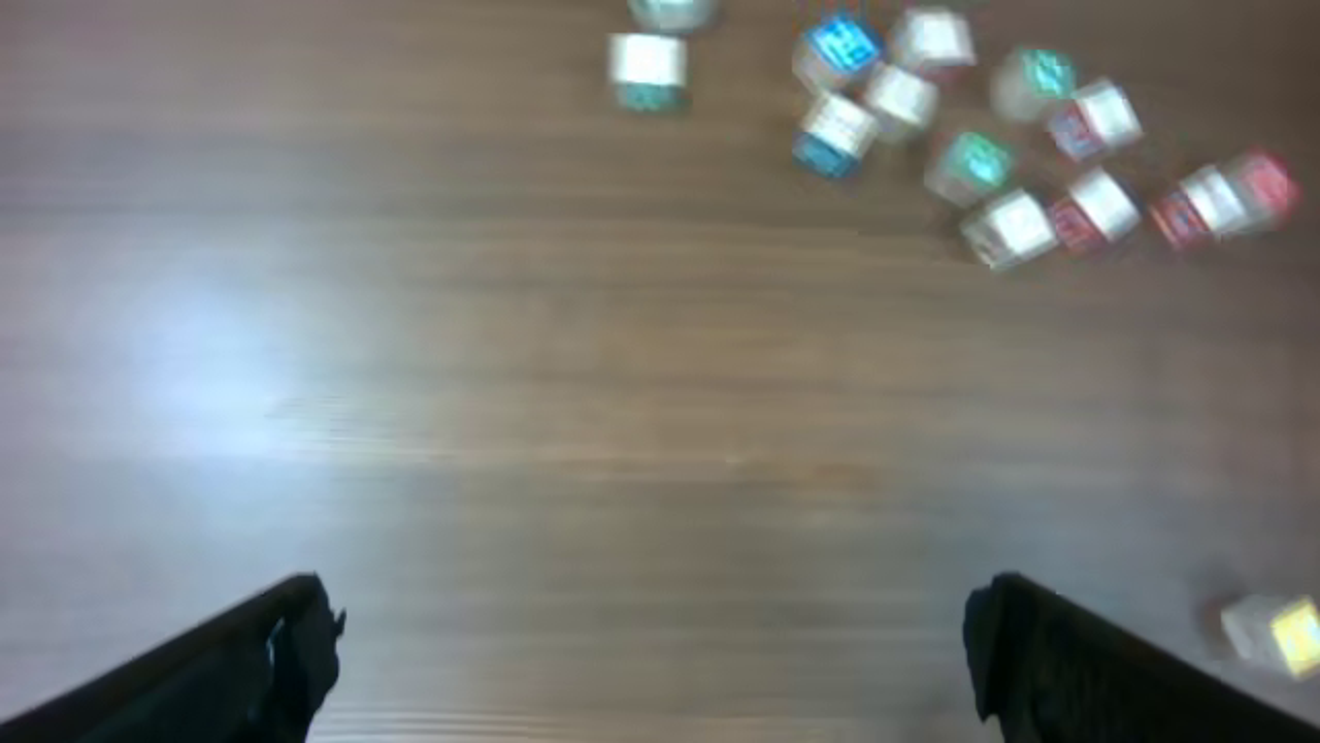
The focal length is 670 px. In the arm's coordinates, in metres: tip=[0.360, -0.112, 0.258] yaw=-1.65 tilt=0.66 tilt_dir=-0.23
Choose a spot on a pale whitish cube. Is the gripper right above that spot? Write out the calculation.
Pale whitish cube: at (648, 58)
Where the gripper would land: (598, 533)
Offset right in the picture ≈ 0.019 m
Offset up in the picture ≈ 0.267 m
Picture right, in the arm's axes = (cos(yaw), sin(yaw)) = (cos(-1.65), sin(-1.65)) = (-0.079, -0.997)
Picture up, in the arm's axes = (-sin(yaw), cos(yaw)) = (0.997, -0.079)
Move = offset right * picture right + offset up * picture up = 0.019 * (-0.079, -0.997) + 0.267 * (0.997, -0.079) = (0.265, -0.040) m
Goal = tip + move = (0.360, -0.112) + (0.265, -0.040) = (0.625, -0.152) m
Length of the move = sqrt(0.265^2 + (-0.040)^2) = 0.268 m
Lined up (within 0.02 m)? 0.268 >= 0.02, so no
